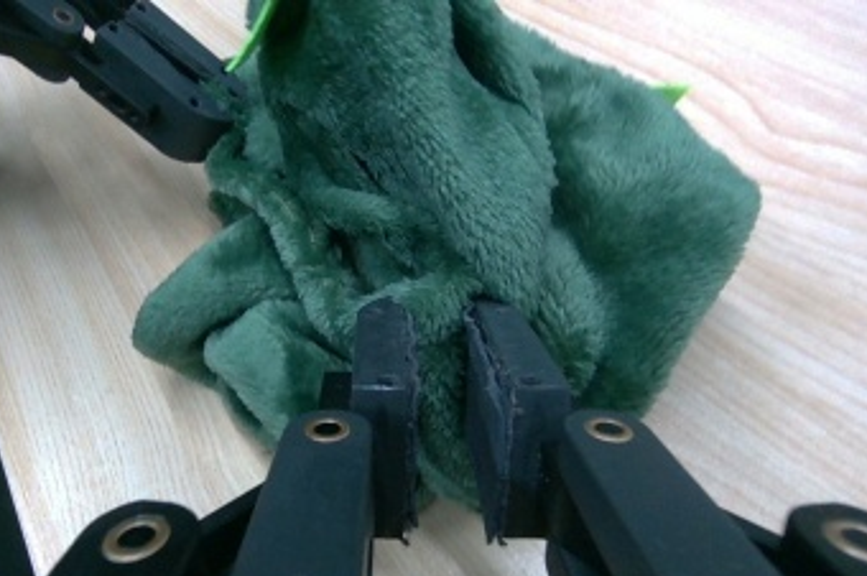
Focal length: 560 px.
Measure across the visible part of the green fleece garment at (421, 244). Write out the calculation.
Physical size ≈ 13.0 cm
Endpoints: (225, 137), (666, 378)
Size in the image = √((666 - 225)² + (378 - 137)²) = 503 px
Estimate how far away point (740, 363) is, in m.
0.138
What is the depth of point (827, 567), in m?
0.051
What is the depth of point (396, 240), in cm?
10.2
